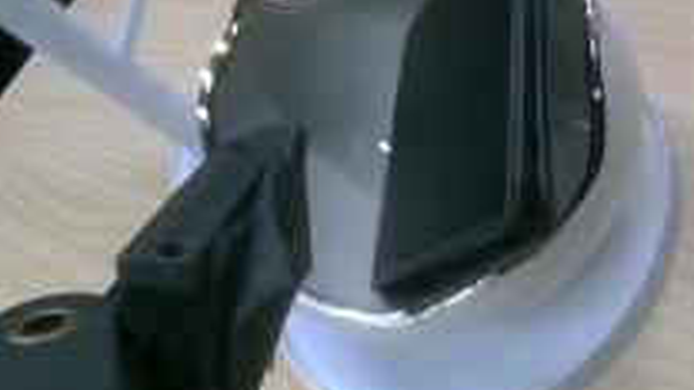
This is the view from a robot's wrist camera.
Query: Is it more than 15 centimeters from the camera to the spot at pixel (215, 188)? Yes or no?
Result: no
